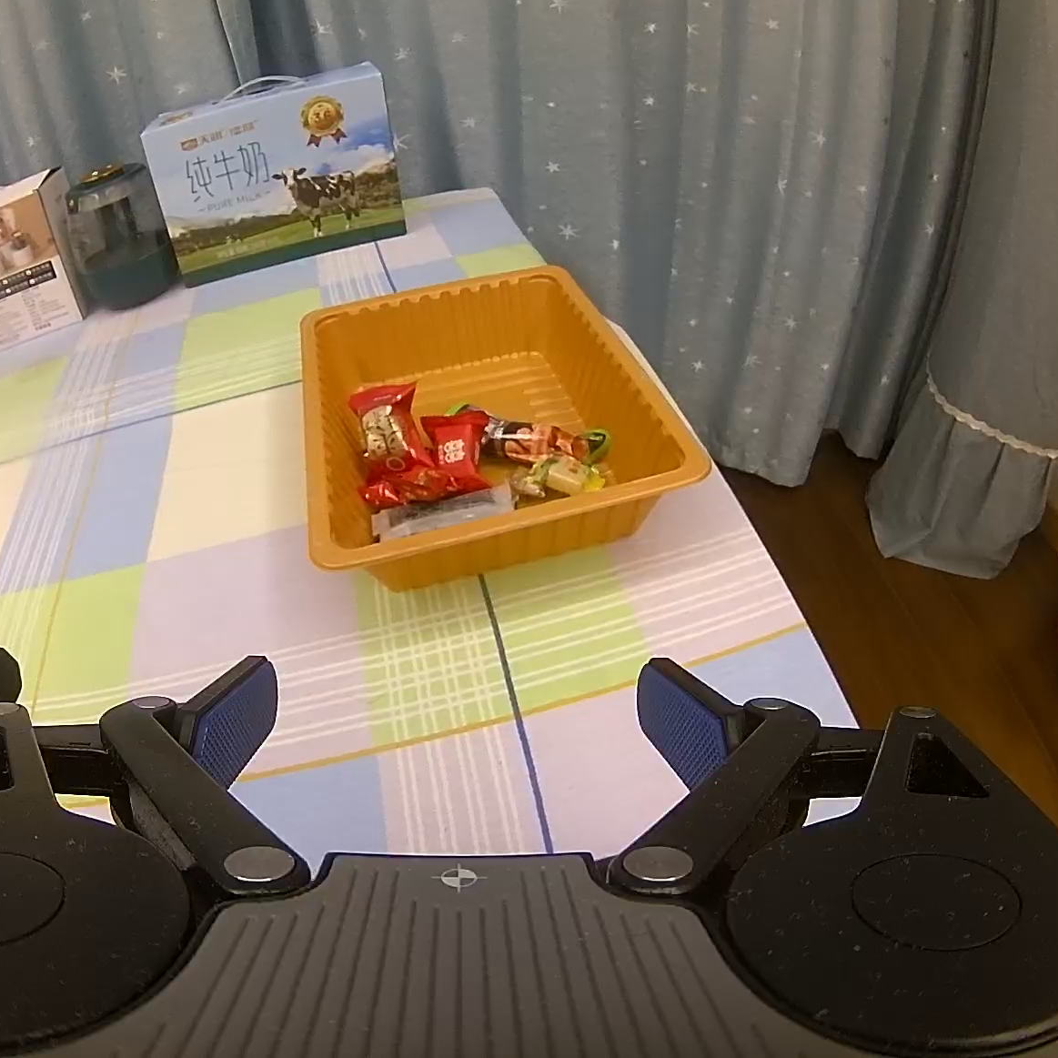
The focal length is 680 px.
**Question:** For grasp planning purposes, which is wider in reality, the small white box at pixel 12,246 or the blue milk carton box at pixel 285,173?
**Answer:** The blue milk carton box

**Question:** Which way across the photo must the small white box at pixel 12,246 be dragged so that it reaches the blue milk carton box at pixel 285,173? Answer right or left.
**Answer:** Right

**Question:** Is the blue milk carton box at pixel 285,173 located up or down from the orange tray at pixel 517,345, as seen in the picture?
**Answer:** Up

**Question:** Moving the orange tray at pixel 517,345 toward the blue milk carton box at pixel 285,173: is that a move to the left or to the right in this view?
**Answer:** Left

